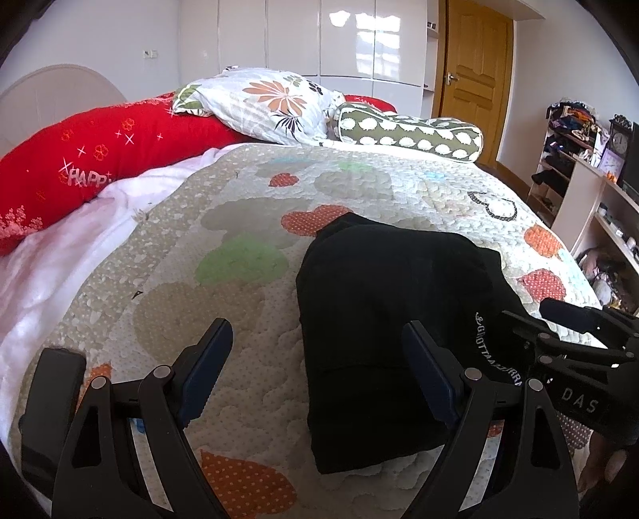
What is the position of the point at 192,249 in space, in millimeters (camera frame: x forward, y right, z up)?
(256, -142, 14)

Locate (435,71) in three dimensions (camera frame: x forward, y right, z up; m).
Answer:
(1.752, 1.237, 1.968)

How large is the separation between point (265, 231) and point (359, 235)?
0.449 feet

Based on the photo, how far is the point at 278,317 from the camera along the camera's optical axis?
0.622 ft

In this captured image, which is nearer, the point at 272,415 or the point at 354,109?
the point at 272,415

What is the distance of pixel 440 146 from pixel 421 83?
160.3 cm

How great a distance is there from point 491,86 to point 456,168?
2.659 m

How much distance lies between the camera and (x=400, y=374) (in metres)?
0.108

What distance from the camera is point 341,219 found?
0.809 ft

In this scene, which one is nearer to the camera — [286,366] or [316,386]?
[316,386]

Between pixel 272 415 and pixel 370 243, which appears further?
pixel 370 243

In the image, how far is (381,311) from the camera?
0.436ft

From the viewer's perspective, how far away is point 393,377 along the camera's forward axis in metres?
0.108

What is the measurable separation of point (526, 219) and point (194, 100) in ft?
2.475

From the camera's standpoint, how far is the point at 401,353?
11.5cm

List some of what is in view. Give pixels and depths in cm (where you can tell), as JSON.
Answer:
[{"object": "green bolster", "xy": [407, 131], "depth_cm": 51.9}, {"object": "floral pillow", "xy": [272, 103], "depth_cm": 50.9}, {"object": "long red pillow", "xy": [100, 159]}, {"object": "wooden door", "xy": [475, 88], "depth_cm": 174.7}, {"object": "heart-patterned quilt", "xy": [240, 238], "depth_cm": 27.1}, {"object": "black pants", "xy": [383, 319], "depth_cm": 12.9}]

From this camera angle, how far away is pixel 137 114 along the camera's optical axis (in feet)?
1.290

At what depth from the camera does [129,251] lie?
9.83 inches
